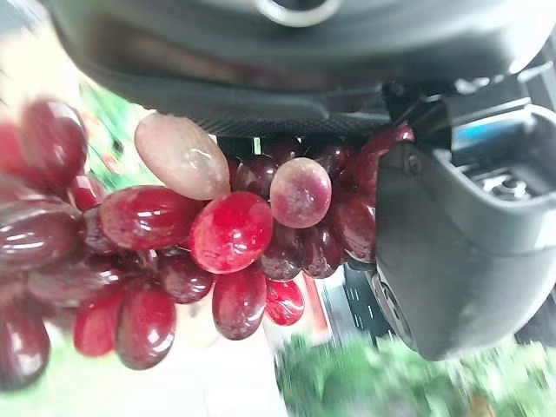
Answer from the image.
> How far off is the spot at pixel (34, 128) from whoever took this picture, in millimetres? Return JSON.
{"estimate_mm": 82}
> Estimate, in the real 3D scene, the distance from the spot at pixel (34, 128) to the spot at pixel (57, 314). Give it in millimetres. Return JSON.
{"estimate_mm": 64}
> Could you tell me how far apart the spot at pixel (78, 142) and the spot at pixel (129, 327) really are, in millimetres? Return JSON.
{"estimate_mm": 66}
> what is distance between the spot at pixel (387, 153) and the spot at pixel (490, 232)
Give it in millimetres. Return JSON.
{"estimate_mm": 28}
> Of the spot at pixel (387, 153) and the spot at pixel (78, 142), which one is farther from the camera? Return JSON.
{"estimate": "spot at pixel (78, 142)"}
